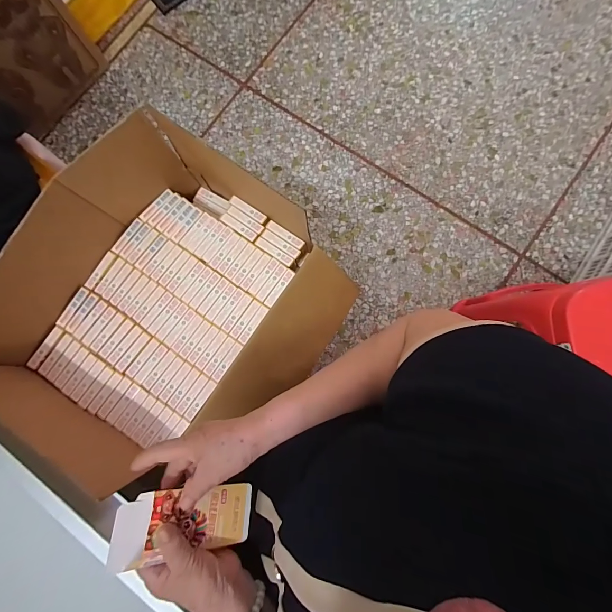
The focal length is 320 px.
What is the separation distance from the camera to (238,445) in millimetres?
345

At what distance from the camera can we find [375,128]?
122.9 cm

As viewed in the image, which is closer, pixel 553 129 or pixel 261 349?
pixel 261 349

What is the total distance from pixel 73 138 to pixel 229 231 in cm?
113.4

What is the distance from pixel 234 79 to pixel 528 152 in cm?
115.2

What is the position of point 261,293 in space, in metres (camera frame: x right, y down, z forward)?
(-0.093, -0.026, 0.672)

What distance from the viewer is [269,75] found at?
50.59 inches

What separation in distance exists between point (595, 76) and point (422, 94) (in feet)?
2.08

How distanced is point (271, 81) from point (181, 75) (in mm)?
372

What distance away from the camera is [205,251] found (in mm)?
694

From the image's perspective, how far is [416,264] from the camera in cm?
114.8

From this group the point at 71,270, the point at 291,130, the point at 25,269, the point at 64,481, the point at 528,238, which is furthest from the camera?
the point at 291,130

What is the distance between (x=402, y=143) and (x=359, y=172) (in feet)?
0.65

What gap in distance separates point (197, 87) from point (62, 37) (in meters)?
0.46

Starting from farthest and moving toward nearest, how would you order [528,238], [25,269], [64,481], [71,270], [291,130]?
[291,130], [528,238], [71,270], [25,269], [64,481]

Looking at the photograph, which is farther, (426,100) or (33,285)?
(426,100)

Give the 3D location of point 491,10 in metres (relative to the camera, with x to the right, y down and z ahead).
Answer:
(0.718, -1.140, 1.253)

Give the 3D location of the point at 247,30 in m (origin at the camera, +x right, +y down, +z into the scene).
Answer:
(-0.240, -1.120, 1.320)

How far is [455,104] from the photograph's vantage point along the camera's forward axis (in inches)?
47.91

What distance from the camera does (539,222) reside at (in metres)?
1.14

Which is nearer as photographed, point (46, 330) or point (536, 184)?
point (46, 330)

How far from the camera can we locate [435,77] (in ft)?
4.05

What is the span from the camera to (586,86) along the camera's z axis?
1.20 meters
